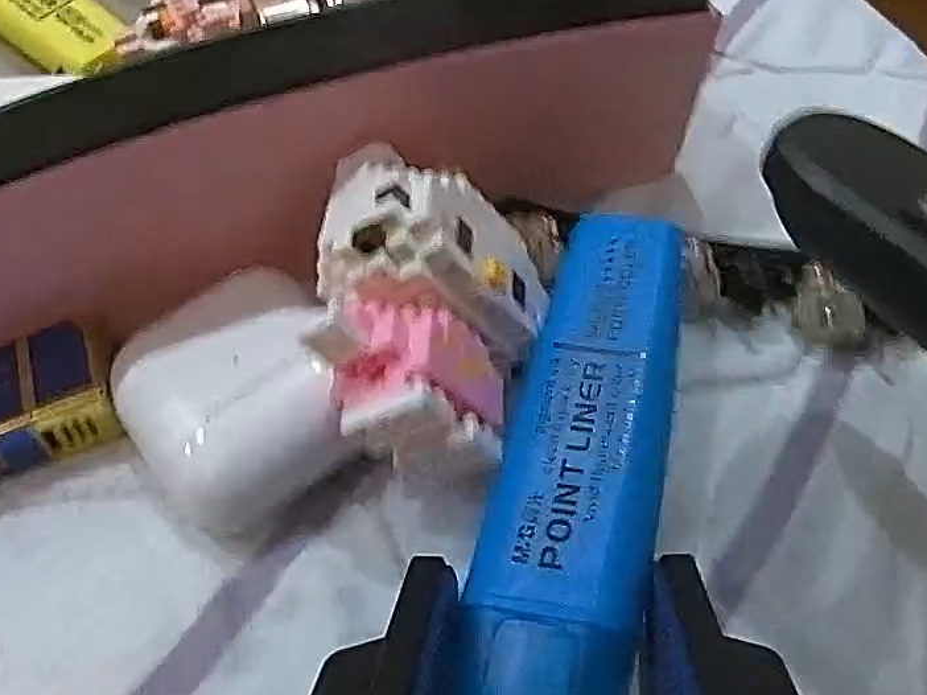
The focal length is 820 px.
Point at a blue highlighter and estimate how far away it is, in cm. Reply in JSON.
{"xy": [555, 596], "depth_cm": 10.5}
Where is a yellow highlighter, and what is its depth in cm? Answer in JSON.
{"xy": [48, 17], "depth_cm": 17.6}
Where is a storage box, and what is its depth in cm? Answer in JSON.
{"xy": [48, 184], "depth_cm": 11.0}
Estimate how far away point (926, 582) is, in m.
0.134
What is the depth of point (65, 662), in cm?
11.1
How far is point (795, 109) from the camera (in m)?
0.207
